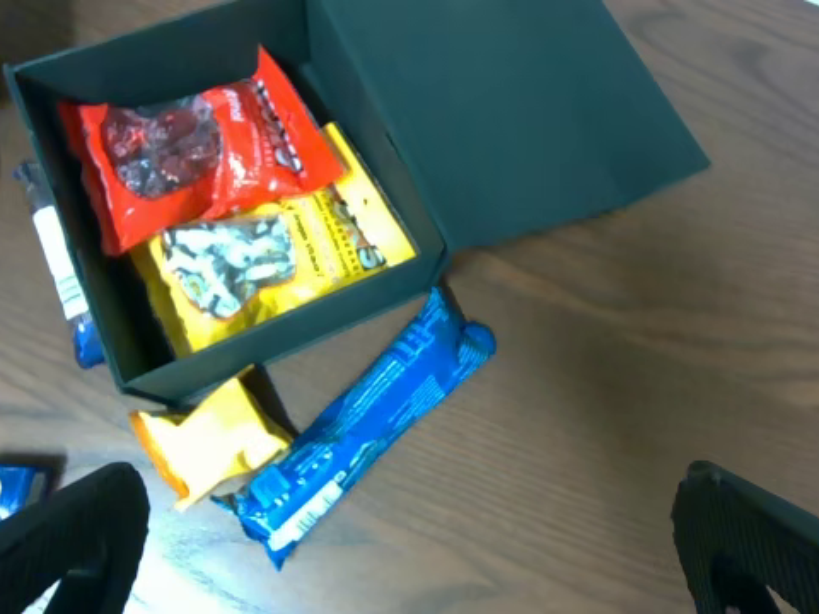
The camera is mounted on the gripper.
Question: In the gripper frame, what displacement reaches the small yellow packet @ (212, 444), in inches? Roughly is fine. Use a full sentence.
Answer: It's 4 inches to the left, 5 inches down and 7 inches forward in the gripper's frame.

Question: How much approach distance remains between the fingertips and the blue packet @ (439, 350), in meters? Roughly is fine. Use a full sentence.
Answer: The remaining forward travel before the fingers are even with the blue packet @ (439, 350) is 0.20 meters.

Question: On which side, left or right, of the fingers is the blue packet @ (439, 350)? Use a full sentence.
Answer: For alignment with the blue packet @ (439, 350), the direction of travel is right.

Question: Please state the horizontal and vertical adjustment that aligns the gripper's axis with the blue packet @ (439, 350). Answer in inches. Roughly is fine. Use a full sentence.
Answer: It's 1 inch to the right and 3 inches down in the gripper's frame.

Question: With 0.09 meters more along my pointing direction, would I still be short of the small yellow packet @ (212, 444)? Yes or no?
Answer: Yes

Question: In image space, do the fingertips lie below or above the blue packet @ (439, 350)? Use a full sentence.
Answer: The fingertips appear below the blue packet @ (439, 350) in the image.

